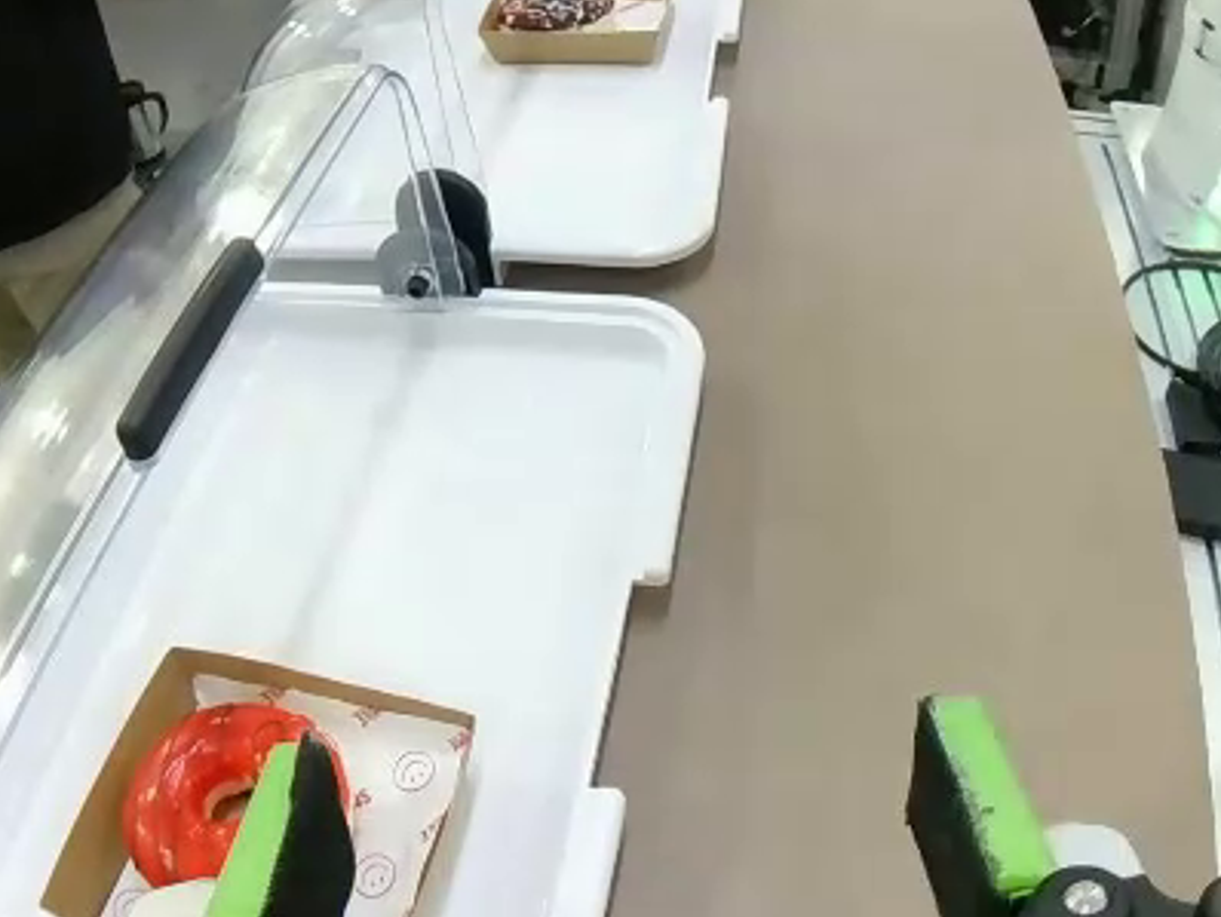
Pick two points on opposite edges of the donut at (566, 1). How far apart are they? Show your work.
Actual size ≈ 8.6 cm
Edge pixels: (501, 3), (612, 3)
Size in the image = 612 - 501 = 111 px
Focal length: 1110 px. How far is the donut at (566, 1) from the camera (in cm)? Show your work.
Distance = focal length × actual size / size in the image = 1110 × 8.6 / 111 = 86.0 cm
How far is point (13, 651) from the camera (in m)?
0.276
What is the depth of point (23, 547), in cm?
30.4
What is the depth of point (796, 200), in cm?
68.4
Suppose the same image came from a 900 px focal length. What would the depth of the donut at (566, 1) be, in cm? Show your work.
Distance = focal length × actual size / size in the image = 900 × 8.6 / 111 = 69.7 cm
